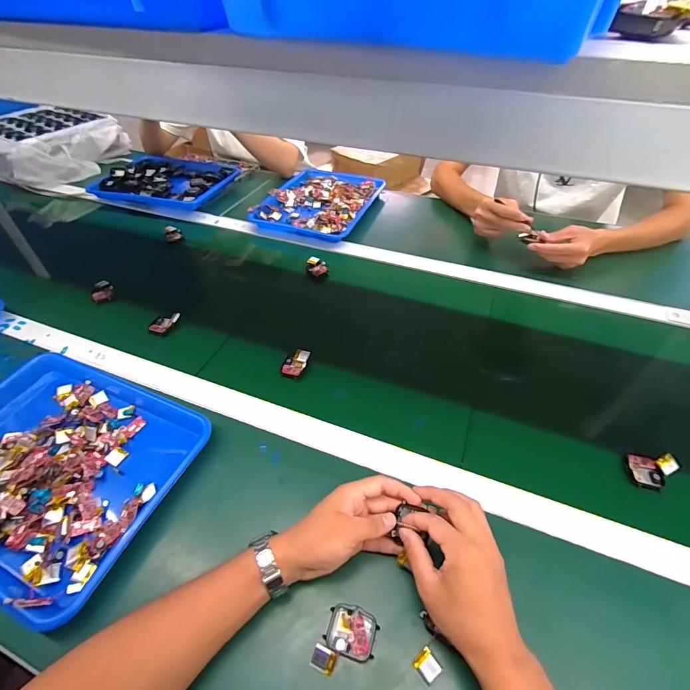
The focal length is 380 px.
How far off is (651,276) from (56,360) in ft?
3.871

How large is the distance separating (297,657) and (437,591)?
14.6 centimetres

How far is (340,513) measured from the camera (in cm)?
37.1

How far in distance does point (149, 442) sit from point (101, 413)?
9.0 cm

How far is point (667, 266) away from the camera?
32.88 inches

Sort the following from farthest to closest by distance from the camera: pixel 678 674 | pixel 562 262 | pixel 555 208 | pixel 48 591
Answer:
pixel 555 208
pixel 562 262
pixel 48 591
pixel 678 674

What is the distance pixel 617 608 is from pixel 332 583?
280mm

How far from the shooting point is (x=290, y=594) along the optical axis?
0.380 meters

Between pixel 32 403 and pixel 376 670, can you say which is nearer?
pixel 376 670

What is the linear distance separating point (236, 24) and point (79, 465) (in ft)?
1.581

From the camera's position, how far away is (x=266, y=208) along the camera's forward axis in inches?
34.47

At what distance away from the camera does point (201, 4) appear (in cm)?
22.4

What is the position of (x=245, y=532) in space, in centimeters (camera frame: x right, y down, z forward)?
(-11.5, 21.7, 43.6)

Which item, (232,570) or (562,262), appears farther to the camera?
(562,262)

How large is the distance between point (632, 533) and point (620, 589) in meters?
0.093

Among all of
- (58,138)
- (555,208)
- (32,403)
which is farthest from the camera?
(58,138)

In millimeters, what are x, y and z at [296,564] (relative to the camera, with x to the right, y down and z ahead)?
(-46, 206, 353)

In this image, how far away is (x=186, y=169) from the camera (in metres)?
1.003

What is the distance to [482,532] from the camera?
0.345m

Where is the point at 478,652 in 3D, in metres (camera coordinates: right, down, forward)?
(0.106, 0.245, 0.300)

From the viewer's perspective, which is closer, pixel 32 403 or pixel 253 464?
pixel 253 464

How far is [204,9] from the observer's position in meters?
0.226

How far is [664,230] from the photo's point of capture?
74.5 centimetres
